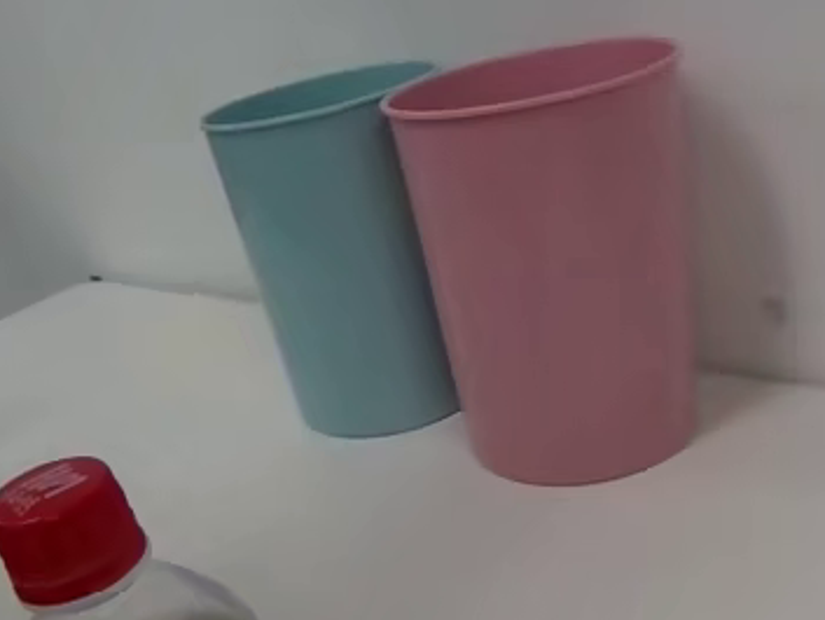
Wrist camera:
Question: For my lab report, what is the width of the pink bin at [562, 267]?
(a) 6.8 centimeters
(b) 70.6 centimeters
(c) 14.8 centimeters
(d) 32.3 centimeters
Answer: c

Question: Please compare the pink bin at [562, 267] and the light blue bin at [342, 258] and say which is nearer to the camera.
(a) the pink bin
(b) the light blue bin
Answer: a

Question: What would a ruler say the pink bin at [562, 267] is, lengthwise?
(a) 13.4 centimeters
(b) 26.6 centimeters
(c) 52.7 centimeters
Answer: b

